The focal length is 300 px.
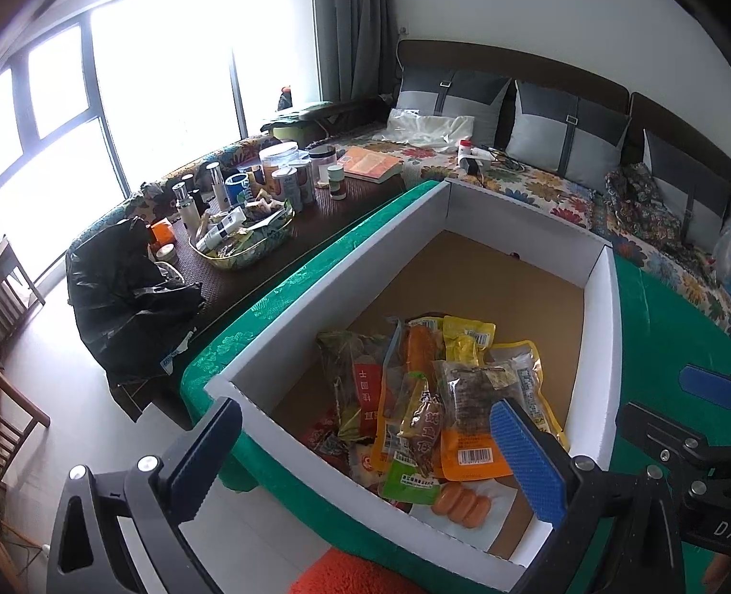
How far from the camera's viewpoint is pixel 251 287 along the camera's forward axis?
1.769ft

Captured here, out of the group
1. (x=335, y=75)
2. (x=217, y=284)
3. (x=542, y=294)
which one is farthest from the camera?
(x=335, y=75)

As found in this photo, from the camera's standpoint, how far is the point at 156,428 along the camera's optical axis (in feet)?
3.017

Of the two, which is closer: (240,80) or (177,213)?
(177,213)

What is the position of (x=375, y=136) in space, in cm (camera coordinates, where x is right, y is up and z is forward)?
(5.1, 78.9, 129.4)

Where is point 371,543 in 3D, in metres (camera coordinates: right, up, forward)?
(0.005, -0.211, 0.188)

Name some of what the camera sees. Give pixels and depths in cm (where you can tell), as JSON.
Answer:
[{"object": "white-walled box", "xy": [360, 274], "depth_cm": 34.0}, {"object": "orange cushion", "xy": [356, 584]}, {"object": "dark side table", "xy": [304, 242], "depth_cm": 64.5}, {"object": "black bag", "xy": [121, 292], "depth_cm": 37.8}]

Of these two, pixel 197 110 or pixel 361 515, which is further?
pixel 197 110

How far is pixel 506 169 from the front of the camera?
100.2 centimetres

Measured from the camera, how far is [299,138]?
1305 mm

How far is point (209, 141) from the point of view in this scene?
2.320m

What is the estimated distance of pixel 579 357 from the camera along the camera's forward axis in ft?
1.036

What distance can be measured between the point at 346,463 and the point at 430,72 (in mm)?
1645

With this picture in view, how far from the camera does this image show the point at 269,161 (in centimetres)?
72.1

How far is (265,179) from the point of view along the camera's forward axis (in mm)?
737

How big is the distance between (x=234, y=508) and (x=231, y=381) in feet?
2.937

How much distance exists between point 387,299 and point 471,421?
0.215 meters

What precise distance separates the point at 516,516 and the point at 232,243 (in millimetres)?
650
